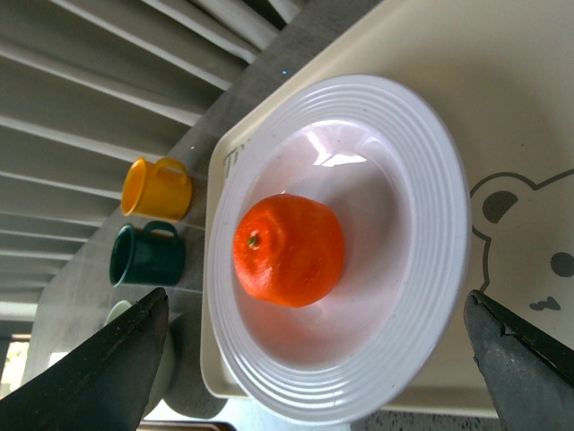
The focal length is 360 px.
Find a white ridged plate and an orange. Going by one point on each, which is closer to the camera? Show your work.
White ridged plate: pixel (355, 144), depth ≈ 24.4 cm
Orange: pixel (288, 241), depth ≈ 20.8 cm
Depths: 20.8 < 24.4
Closer: orange
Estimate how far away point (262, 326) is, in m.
0.263
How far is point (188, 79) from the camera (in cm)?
46.5
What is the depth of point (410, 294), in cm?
17.4
